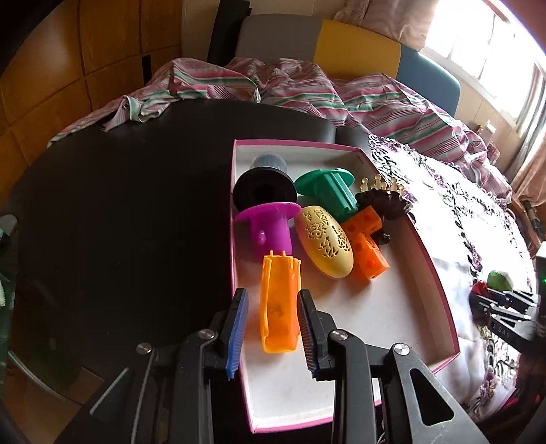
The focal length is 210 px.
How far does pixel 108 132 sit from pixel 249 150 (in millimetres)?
394

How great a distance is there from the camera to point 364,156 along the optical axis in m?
0.267

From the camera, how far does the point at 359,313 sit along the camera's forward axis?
163 millimetres

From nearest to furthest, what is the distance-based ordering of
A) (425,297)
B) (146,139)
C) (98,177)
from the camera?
1. (425,297)
2. (98,177)
3. (146,139)

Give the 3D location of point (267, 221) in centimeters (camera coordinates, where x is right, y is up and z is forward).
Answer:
(-0.3, 1.4, 16.5)

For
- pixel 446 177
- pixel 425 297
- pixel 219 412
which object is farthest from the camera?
pixel 446 177

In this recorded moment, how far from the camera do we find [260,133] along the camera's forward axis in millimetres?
340

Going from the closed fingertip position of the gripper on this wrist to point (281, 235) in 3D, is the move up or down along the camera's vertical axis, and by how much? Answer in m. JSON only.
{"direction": "up", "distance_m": 0.037}

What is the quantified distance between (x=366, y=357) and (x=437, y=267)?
0.760 feet

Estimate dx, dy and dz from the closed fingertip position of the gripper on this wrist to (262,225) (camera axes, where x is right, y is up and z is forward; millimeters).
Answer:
(-6, 45, 34)

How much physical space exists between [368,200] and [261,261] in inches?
4.69

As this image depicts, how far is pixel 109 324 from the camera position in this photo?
13.5cm

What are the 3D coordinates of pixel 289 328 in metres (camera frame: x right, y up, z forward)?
(0.012, -0.059, 0.129)

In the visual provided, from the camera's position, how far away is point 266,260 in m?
0.149

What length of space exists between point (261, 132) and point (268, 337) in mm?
334

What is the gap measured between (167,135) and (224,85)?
0.313 meters

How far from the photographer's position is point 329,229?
17.6 cm

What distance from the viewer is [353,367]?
5.7 cm

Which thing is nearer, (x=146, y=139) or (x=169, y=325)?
(x=169, y=325)

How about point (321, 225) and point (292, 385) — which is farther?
point (321, 225)

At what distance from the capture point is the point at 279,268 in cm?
14.5

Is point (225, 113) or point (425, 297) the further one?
point (225, 113)

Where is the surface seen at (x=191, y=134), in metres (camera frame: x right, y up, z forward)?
(-0.141, 0.186, 0.322)

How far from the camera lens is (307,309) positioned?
99 millimetres

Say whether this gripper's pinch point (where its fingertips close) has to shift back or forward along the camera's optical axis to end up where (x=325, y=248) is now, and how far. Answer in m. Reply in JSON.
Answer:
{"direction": "forward", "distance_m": 0.037}

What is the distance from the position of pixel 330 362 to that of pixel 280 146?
260 millimetres

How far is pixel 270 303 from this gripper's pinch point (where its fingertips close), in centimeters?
0.9
